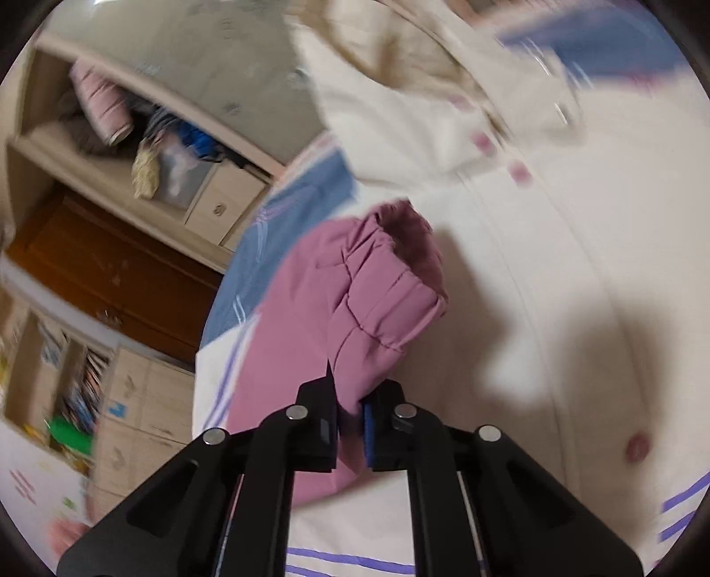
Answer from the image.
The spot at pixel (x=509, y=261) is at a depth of 0.16 m.
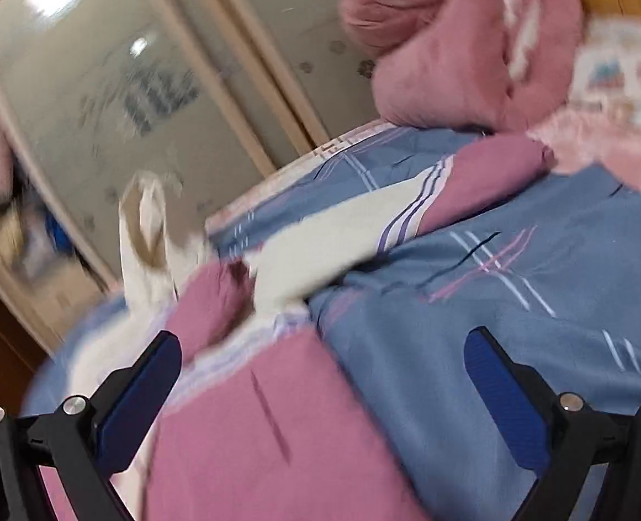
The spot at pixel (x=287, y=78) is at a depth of 1.06 m.
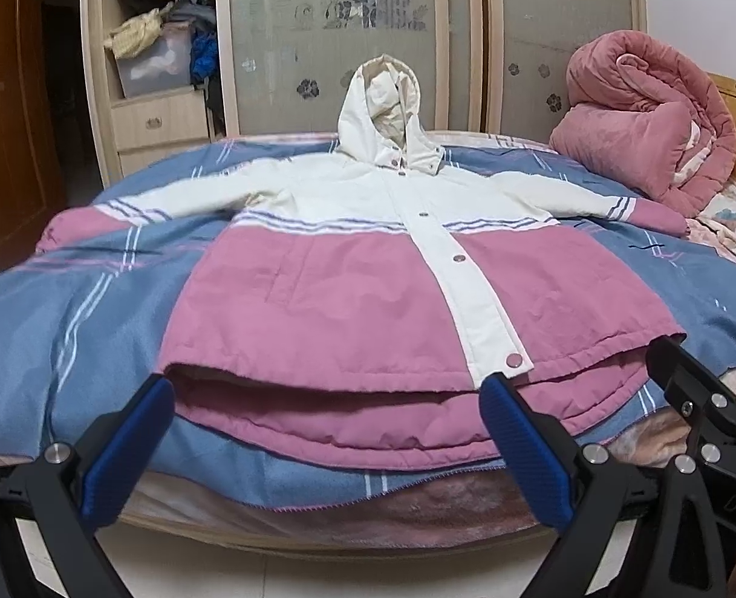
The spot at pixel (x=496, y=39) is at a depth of 1.09 m.
